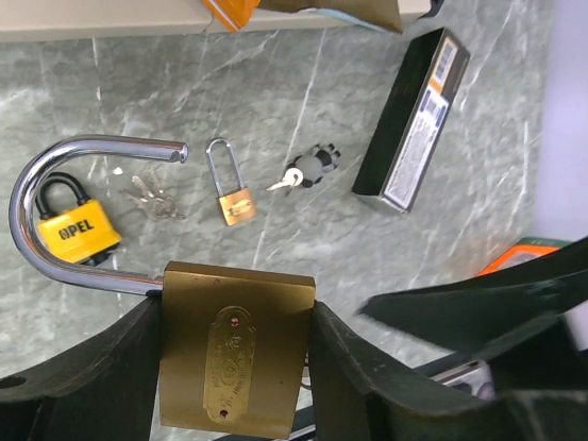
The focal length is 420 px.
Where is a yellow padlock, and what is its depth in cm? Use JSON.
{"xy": [77, 229], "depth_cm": 28.5}
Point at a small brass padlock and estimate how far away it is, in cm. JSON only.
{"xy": [234, 201], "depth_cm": 35.9}
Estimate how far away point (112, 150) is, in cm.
14.3
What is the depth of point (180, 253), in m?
0.353
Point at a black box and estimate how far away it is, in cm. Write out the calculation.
Position in the image: (412, 122)
Edges: (379, 204), (448, 28)
Size in the image = sqrt((448 - 379)**2 + (204 - 28)**2) = 189 px
Real size ~ 19.1 cm
Distance from the camera = focal length * real size / size in the image = 420 * 19.1 / 189 = 42.4 cm
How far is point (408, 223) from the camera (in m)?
0.483
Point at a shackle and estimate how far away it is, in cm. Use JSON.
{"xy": [24, 201], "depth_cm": 14.4}
